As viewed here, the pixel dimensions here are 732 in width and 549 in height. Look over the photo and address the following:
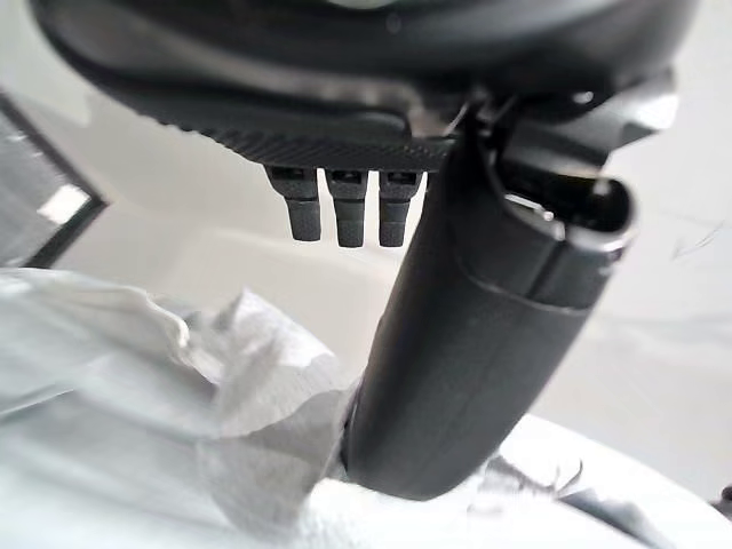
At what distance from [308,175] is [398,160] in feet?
0.20

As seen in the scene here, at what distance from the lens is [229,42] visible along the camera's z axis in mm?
43

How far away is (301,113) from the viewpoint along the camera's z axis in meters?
0.05

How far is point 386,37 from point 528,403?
0.06m

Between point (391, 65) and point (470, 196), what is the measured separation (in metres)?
0.02

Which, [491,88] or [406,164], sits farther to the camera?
[406,164]

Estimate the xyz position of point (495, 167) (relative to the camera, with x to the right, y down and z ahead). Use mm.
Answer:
(17, -18, 51)

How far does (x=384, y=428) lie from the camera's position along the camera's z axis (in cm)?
7.5

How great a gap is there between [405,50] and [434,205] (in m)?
0.02

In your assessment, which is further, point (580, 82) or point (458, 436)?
point (458, 436)

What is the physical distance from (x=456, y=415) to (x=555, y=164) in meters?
0.05

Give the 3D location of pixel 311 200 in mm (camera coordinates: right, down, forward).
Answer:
(-28, -36, 141)

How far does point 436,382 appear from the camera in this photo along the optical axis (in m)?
0.06

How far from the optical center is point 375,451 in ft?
0.27

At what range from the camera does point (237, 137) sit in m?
0.06

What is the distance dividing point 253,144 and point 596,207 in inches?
2.29

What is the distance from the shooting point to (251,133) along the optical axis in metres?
0.06

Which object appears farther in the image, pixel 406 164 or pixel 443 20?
pixel 406 164

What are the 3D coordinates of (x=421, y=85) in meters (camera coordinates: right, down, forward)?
(0.005, -0.028, 0.047)

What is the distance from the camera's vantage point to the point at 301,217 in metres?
0.15

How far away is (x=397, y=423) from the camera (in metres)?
0.07
